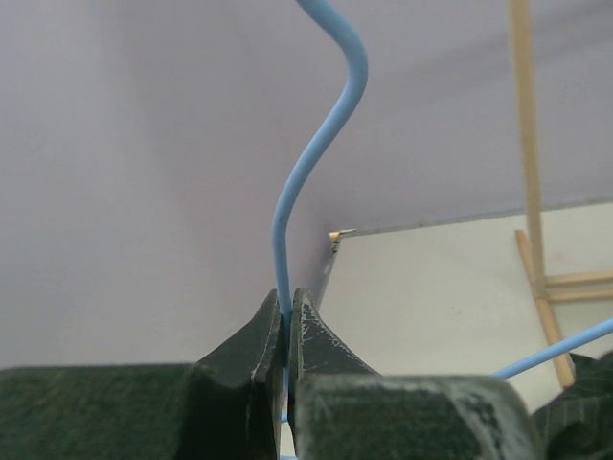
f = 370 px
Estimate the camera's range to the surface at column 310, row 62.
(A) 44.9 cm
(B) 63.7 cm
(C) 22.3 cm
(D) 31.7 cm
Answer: B
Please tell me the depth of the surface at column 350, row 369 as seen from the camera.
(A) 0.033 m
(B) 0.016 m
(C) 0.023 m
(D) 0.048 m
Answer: A
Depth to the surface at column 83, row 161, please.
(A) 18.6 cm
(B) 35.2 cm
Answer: B
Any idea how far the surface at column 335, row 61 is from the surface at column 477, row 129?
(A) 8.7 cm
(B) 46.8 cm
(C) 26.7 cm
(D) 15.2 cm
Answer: C
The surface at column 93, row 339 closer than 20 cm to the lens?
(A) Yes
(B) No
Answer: B
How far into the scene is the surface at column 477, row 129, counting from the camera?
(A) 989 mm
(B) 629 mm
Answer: B
